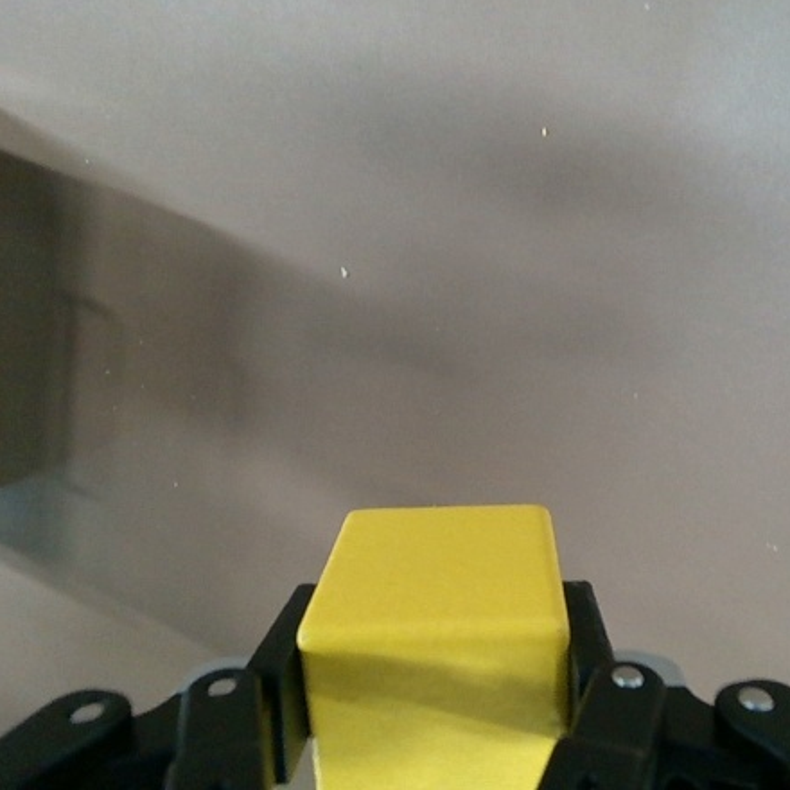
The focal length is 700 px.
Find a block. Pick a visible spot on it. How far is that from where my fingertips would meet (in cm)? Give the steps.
Where the fingertips would meet: pixel (443, 614), depth ≈ 16.4 cm
Block: pixel (435, 629), depth ≈ 12.6 cm
Ahead = object depth - fingertip depth = 12.6 - 16.4 = -3.8 cm
Right of the fingertips ≈ 0.1 cm
Down from the fingertips ≈ -1.1 cm
Straight-line distance = √(ahead² + right² + down²) = √((-3.8)² + 0.1² + (-1.1)²) = 4.0 cm
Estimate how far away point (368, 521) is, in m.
0.160
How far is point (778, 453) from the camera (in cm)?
38.0
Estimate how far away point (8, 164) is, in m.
0.499
